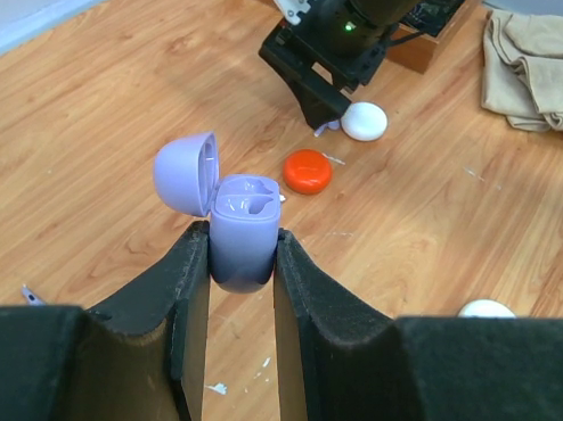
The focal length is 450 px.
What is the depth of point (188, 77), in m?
0.544
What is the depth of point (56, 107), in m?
0.513
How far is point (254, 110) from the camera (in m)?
0.513
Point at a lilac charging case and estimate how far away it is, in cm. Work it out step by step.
Pixel: (243, 201)
Endpoints: (184, 137), (272, 272)
Apparent span = √((272 − 184)² + (272 − 137)²) = 161 px
Real span ≈ 4.7 cm
Distance from the camera = focal length × real span / apparent span = 450 × 4.7 / 161 = 13.1 cm
